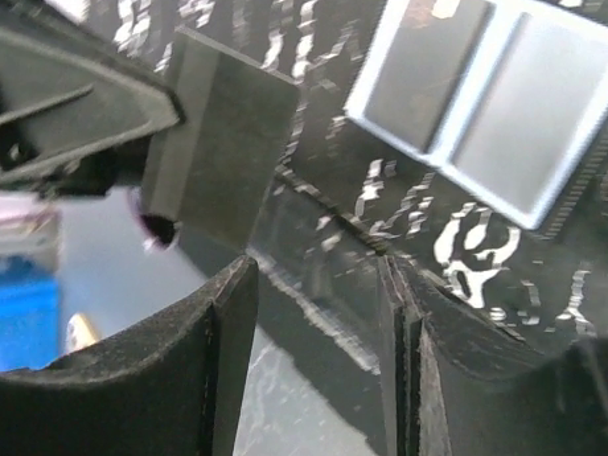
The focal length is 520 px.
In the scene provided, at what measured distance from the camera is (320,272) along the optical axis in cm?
37.3

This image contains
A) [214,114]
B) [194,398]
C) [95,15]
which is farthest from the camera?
[95,15]

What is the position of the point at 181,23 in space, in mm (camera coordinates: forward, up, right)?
(482, 190, -113)

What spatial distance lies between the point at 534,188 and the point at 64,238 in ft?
2.26

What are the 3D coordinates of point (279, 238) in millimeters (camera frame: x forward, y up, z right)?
(405, -8, -18)

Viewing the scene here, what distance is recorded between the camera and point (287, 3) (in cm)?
37.3

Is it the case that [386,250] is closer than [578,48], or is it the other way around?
[578,48]

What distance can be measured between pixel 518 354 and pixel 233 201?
0.16m

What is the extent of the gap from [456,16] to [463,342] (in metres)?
0.23

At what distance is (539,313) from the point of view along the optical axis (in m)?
0.25

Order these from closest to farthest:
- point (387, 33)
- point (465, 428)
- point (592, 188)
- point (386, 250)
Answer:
point (465, 428) → point (592, 188) → point (387, 33) → point (386, 250)

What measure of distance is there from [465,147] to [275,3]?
20.2cm

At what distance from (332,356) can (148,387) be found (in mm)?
309

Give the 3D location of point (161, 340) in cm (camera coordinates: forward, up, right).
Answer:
(8.7, -1.8, -2.3)

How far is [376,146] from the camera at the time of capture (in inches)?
12.72

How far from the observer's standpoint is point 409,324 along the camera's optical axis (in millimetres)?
99

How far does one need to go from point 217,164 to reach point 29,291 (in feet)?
2.13

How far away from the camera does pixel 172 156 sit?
0.22 meters

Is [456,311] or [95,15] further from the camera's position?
[95,15]

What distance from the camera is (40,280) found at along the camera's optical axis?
0.78m

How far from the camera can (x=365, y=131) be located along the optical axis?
32.9 cm

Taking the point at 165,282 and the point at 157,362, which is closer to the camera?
the point at 157,362

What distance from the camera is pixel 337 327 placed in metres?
0.36
